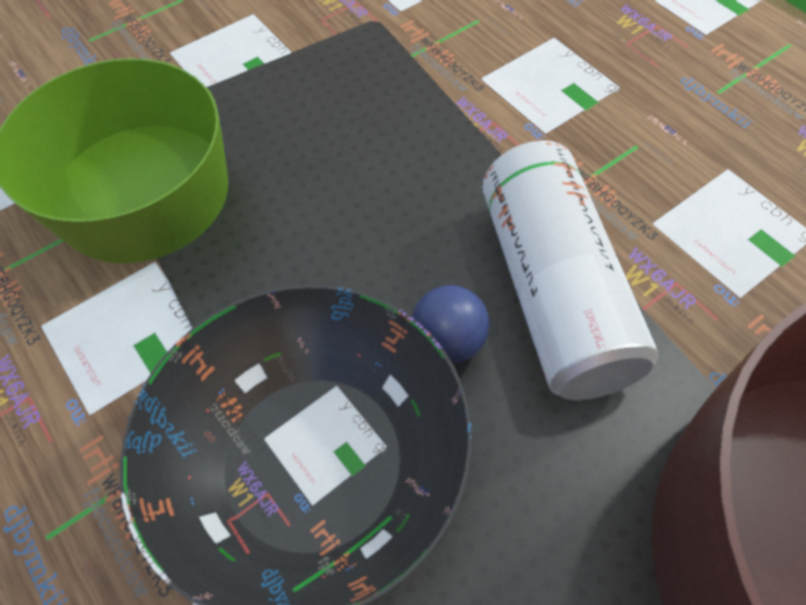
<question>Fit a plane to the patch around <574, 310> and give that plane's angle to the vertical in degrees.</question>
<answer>64</answer>
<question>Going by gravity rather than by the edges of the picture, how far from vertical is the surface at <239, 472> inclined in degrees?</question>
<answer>90</answer>
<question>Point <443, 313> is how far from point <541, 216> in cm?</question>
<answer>7.1</answer>
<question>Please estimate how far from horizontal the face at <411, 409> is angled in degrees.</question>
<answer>46</answer>
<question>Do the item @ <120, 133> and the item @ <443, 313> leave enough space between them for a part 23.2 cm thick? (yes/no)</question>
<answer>no</answer>
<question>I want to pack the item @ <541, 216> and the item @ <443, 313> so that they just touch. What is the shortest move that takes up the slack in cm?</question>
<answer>1.9</answer>
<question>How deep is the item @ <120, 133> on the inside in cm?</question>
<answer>4.6</answer>
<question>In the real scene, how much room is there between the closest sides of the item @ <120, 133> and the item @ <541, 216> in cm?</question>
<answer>15.0</answer>
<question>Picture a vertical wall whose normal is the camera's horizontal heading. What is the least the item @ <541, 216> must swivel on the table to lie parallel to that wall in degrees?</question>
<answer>79</answer>
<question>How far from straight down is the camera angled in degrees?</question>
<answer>30</answer>
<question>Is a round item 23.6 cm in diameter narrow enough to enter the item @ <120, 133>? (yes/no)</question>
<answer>no</answer>
